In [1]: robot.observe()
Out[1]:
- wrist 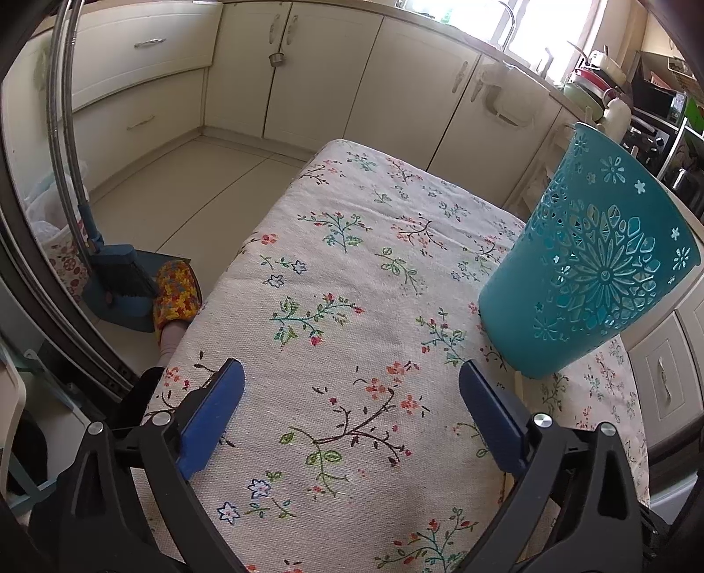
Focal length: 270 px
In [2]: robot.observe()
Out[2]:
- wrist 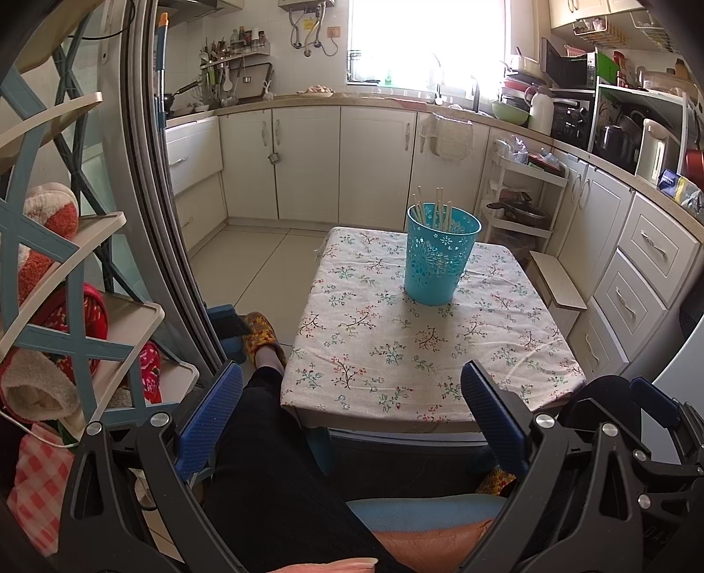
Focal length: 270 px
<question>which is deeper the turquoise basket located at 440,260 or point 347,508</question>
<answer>The turquoise basket located at 440,260</answer>
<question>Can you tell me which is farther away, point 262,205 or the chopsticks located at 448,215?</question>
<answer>Point 262,205</answer>
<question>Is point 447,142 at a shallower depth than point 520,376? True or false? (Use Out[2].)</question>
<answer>False</answer>
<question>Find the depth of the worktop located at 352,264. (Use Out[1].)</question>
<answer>18.3 cm</answer>
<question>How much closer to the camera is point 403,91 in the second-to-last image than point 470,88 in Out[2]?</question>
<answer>52.7 cm</answer>
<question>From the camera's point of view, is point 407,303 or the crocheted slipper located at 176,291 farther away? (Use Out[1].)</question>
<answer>The crocheted slipper located at 176,291</answer>
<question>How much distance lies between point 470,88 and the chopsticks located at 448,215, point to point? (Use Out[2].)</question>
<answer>159.5 cm</answer>
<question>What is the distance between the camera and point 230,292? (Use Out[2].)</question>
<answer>116.9 cm</answer>
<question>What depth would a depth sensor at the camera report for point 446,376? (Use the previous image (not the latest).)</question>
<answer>15.0 cm</answer>
